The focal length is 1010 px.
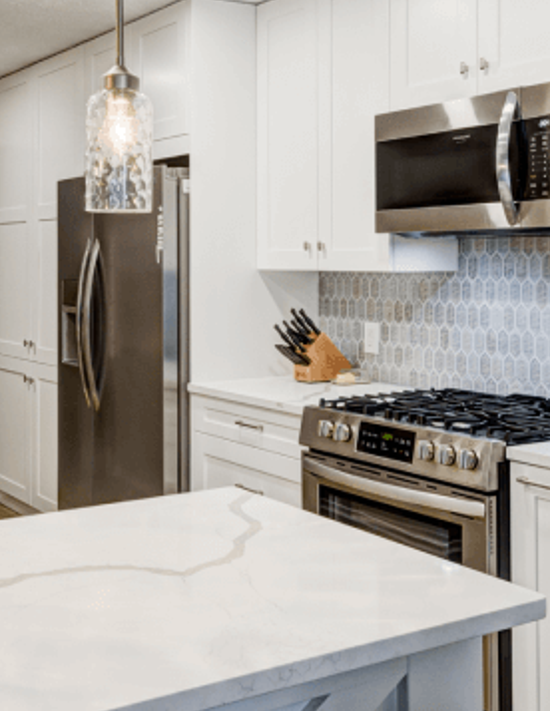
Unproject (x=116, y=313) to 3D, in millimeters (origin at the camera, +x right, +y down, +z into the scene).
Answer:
(-615, -164, 3887)

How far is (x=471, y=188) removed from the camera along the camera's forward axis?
2949 mm

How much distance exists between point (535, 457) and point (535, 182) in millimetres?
758

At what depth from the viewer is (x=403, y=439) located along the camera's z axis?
2.84m

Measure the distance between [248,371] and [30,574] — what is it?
95.4 inches

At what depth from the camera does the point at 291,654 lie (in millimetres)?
1289

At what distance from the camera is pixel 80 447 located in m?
4.23

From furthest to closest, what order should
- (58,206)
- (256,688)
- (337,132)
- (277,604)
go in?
(58,206), (337,132), (277,604), (256,688)

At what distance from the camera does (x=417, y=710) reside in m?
1.54

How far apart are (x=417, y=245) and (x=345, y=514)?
3.16 feet

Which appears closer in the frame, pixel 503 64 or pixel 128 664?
pixel 128 664

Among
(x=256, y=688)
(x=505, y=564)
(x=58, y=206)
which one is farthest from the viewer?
(x=58, y=206)

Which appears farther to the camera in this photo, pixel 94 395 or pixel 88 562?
pixel 94 395

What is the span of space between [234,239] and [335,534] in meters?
2.22

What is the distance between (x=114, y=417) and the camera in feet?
13.0

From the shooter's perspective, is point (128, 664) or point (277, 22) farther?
point (277, 22)

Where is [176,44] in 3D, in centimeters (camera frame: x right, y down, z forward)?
(-39, -122, 386)

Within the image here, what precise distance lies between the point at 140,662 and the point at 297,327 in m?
2.84

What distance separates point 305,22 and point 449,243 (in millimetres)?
995

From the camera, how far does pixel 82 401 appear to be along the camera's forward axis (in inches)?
165

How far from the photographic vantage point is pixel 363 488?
2.97 meters

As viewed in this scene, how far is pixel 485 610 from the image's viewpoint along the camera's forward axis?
147 centimetres

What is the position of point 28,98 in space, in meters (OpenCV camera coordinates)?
(-1.28, -1.33, 5.08)
